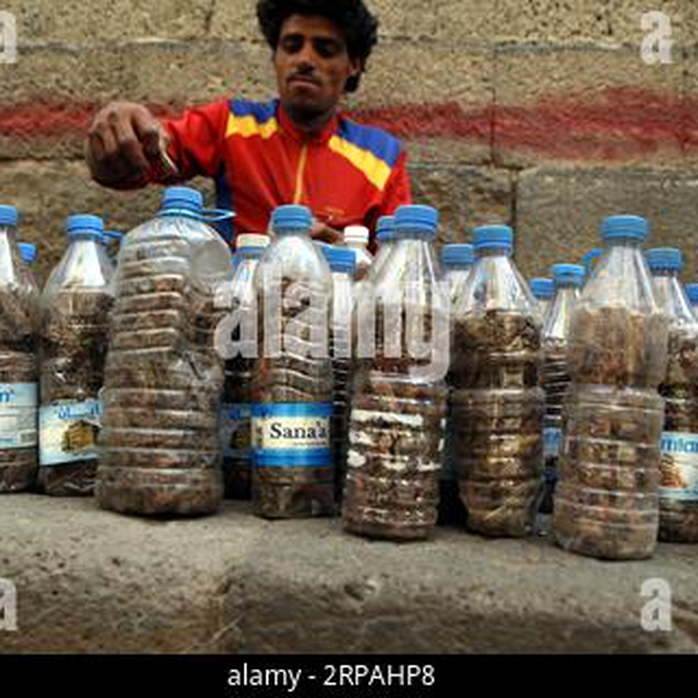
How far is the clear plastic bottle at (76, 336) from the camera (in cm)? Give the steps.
Edge pixels: (81, 213), (62, 494)
Actual size ≈ 21.8 cm
Size in the image = √((81 − 62)² + (494 − 213)²) = 282 px
Focal length ≈ 920 px
Distance = focal length × actual size / size in the image = 920 × 21.8 / 282 = 71.1 cm
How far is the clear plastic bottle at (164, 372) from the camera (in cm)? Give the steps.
Edge pixels: (174, 187), (157, 516)
Actual size ≈ 23.6 cm
Size in the image = √((174 − 157)² + (516 − 187)²) = 329 px
Distance = focal length × actual size / size in the image = 920 × 23.6 / 329 = 66.0 cm
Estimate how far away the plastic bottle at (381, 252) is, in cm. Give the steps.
Edge pixels: (388, 215), (374, 278)
Actual size ≈ 4.9 cm
Size in the image = √((388 − 374)² + (278 − 215)²) = 65 px
Distance = focal length × actual size / size in the image = 920 × 4.9 / 65 = 69.4 cm
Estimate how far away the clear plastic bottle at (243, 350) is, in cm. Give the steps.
Edge pixels: (243, 234), (226, 495)
Actual size ≈ 20.7 cm
Size in the image = √((243 − 226)² + (495 − 234)²) = 262 px
Distance = focal length × actual size / size in the image = 920 × 20.7 / 262 = 72.7 cm
